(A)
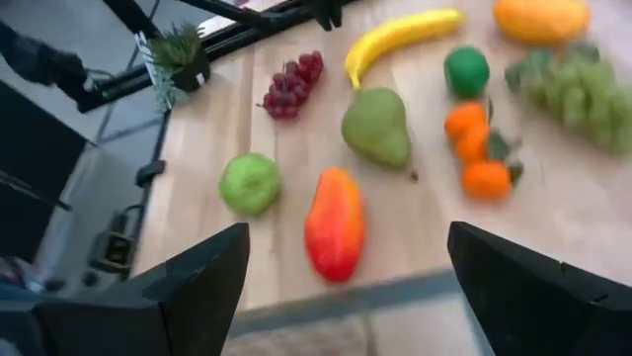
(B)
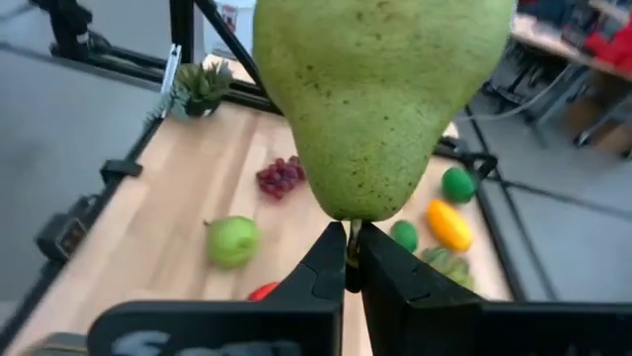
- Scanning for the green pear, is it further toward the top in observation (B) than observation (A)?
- no
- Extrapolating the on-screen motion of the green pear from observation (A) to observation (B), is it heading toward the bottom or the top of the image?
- the bottom
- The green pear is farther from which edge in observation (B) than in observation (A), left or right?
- right
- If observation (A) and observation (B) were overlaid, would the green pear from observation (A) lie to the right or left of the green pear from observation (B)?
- right
